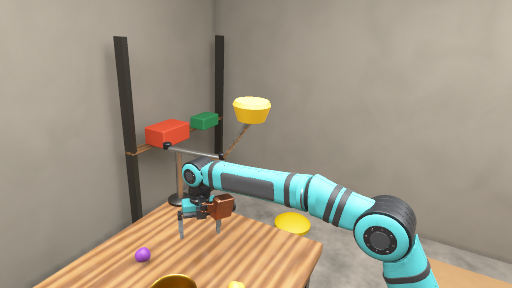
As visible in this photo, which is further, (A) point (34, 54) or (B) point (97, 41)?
(B) point (97, 41)

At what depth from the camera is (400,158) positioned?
2.48 m

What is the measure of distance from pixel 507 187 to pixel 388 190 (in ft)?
2.54

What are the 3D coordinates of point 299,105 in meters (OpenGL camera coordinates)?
(0.375, 0.332, -2.742)

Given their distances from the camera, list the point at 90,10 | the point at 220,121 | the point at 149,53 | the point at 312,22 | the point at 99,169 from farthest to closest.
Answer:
the point at 220,121
the point at 312,22
the point at 149,53
the point at 99,169
the point at 90,10

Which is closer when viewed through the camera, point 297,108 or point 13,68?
point 13,68

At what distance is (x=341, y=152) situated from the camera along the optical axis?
2.69 meters

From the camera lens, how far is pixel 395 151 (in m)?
2.49

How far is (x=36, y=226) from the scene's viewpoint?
1.79 meters

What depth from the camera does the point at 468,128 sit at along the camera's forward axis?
2.21 m

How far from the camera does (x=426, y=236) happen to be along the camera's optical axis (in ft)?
8.43

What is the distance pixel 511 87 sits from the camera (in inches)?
80.27

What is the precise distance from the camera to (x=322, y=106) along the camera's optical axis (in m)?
2.65

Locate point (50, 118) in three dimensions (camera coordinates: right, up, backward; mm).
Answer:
(-1123, 139, -1736)

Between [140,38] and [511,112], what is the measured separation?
2.51 metres

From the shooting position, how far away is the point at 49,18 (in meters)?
1.63

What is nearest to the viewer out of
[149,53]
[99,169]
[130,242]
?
[130,242]

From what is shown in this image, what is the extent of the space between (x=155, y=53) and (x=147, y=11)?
28.5 centimetres

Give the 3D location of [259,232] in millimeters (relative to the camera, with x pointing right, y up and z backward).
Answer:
(14, -346, -1242)

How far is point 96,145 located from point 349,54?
1.91 meters

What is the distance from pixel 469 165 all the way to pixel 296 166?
4.363ft

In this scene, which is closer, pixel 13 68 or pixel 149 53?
pixel 13 68

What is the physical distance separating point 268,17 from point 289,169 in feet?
4.43
